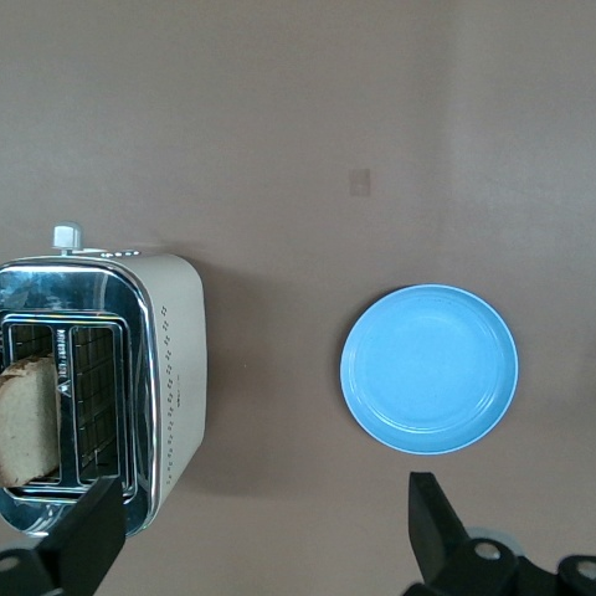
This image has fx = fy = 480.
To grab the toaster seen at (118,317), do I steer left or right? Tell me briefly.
Looks like left.

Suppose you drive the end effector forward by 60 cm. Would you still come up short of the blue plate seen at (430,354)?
No

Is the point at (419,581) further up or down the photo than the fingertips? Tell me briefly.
The point at (419,581) is further down in the photo.

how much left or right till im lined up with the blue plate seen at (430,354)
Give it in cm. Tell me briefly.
Around 15.9 cm to the right.

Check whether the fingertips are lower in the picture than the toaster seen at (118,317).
Yes.

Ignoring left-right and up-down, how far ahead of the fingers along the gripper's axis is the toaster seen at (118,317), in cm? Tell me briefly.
Estimated 22.6 cm.

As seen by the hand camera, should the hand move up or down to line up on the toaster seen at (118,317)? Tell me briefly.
Shift up.

